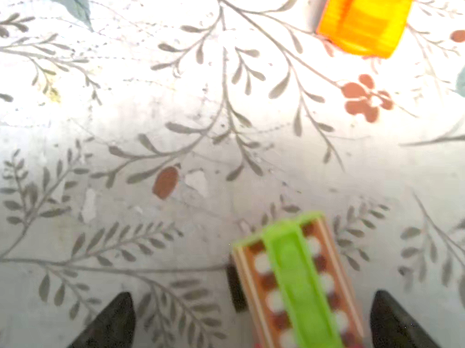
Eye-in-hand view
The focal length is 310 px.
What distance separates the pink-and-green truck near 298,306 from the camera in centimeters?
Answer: Around 7.2 centimetres.
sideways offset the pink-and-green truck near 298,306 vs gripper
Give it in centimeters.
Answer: Right: 1.1 centimetres.
